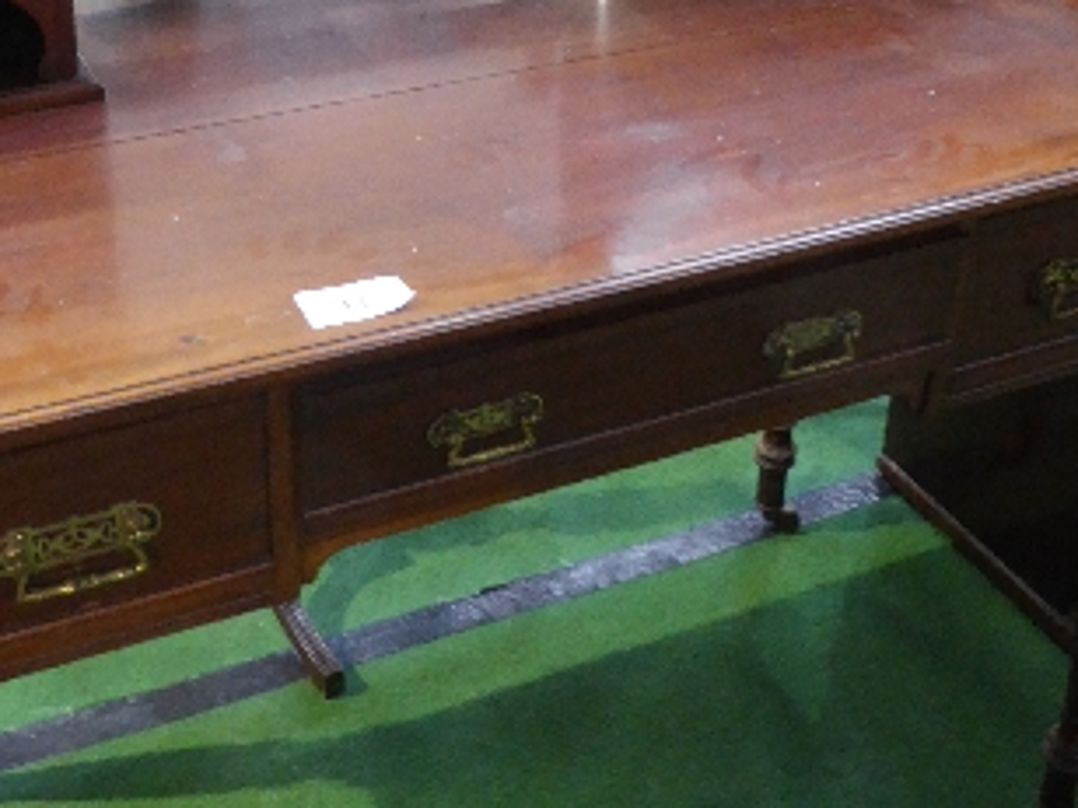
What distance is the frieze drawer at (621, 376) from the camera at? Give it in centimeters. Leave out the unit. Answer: 142
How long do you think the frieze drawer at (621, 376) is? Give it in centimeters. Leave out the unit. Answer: 42
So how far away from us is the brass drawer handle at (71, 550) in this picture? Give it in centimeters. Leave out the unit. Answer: 129
